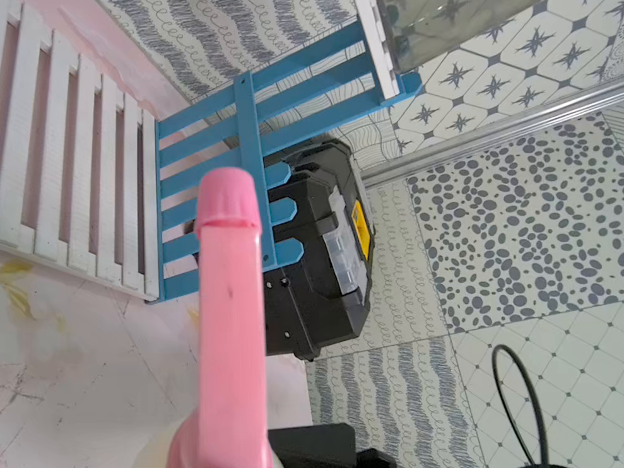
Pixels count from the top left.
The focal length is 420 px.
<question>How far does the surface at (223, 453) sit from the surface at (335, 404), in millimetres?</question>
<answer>829 mm</answer>
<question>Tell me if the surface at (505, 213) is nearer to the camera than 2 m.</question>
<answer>yes</answer>
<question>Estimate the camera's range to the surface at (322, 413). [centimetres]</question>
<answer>85.9 cm</answer>
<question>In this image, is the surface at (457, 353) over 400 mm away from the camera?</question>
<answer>yes</answer>
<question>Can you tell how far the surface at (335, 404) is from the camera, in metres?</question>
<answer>0.856 m</answer>
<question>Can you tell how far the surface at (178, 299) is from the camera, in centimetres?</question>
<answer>46.8 cm</answer>
